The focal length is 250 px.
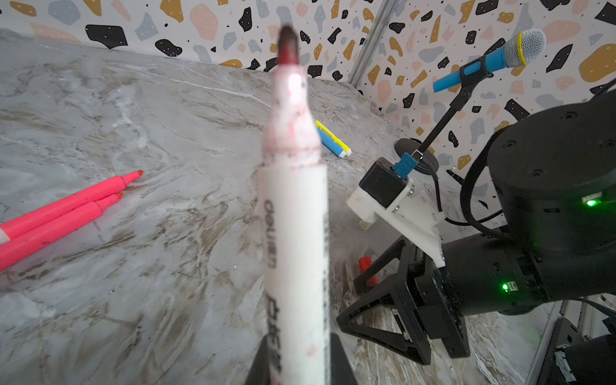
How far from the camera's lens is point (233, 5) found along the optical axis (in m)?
0.542

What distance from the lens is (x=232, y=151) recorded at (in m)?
0.376

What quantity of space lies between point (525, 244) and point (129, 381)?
27.7cm

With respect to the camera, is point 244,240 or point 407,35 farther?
point 407,35

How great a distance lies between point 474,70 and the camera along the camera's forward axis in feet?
1.630

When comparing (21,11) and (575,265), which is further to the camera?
(21,11)

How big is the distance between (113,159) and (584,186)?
0.389 meters

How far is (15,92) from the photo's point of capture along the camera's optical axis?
0.973 feet

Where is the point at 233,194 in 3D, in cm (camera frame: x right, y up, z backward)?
(-9.5, -0.3, -32.2)

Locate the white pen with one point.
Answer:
[295, 225]

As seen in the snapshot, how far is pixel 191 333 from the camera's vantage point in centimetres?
20.3

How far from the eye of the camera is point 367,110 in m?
0.725

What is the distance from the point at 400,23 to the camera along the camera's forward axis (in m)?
0.735

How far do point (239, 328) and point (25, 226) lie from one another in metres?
0.186

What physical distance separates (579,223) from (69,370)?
0.308m

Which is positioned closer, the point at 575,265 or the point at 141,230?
the point at 575,265

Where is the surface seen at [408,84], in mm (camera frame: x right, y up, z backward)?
(291, 292, -750)

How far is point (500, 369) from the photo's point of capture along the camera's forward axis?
299mm
